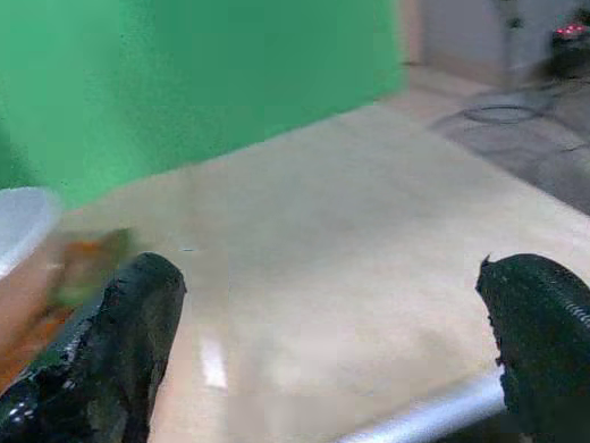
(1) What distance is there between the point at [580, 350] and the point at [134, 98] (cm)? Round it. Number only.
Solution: 42
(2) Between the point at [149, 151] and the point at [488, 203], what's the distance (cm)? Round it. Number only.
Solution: 31
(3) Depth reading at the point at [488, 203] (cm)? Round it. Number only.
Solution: 30
